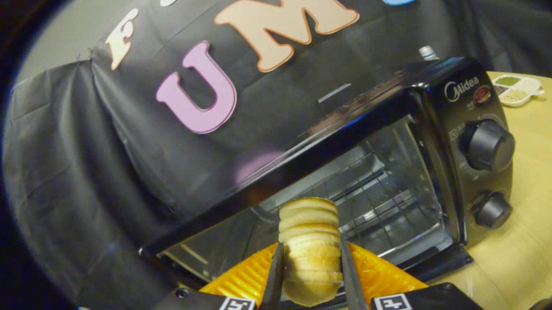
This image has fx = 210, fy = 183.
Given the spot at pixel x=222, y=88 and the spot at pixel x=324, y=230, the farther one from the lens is the spot at pixel x=222, y=88.
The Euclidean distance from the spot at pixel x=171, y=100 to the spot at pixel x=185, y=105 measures 6.9 cm.
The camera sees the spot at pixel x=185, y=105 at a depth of 67.6 cm.
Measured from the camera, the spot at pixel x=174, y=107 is 68.8 cm away.
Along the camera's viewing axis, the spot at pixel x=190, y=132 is 71.3 cm out.
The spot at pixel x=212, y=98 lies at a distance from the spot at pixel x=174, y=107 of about 17.0 cm.
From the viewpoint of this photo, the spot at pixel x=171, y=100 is 67.9 cm away.
